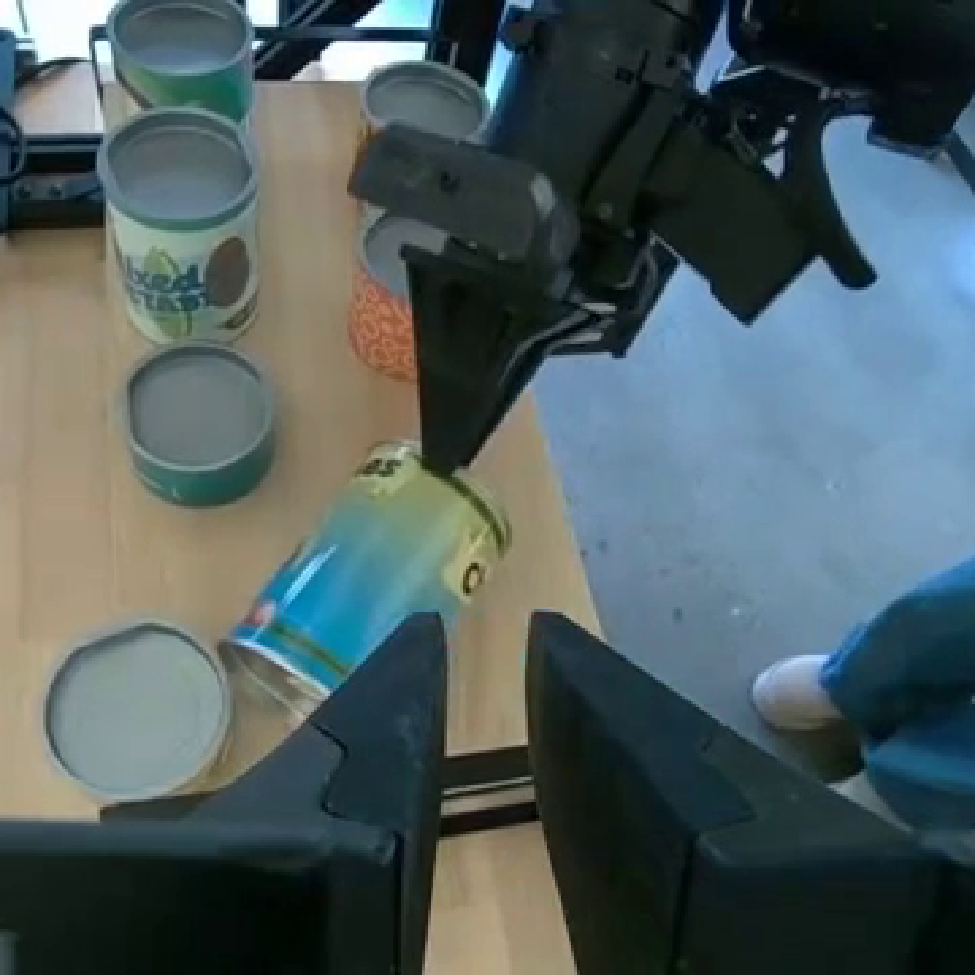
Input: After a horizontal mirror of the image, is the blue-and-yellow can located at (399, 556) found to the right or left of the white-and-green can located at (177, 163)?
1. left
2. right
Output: 1
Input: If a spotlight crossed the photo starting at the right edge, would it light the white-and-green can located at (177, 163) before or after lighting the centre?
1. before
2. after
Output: 2
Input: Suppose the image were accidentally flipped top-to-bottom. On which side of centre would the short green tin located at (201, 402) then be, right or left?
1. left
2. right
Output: 1
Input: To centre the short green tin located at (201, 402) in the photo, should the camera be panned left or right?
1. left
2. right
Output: 1
